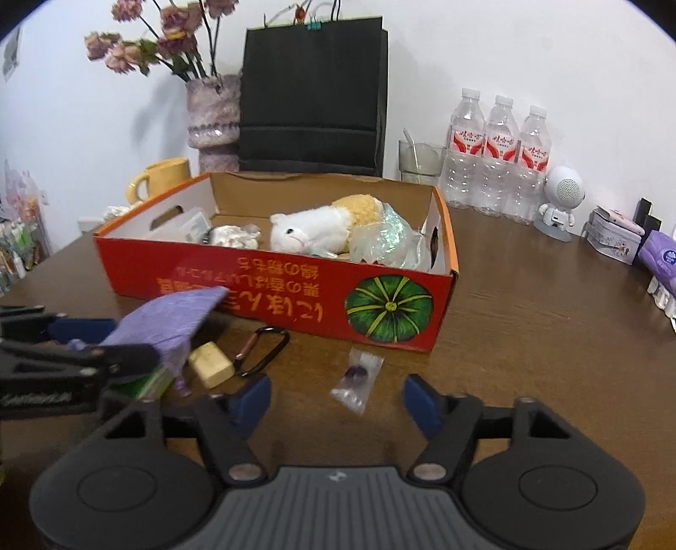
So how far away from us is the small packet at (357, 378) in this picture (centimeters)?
about 20.1 centimeters
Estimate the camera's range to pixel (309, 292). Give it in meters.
about 0.217 meters
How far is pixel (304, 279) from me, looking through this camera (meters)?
about 0.211 meters
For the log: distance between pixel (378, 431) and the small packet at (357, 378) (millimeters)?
about 38 millimeters
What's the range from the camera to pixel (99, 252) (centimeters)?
about 24.6 centimeters
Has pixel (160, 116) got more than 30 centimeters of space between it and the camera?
yes
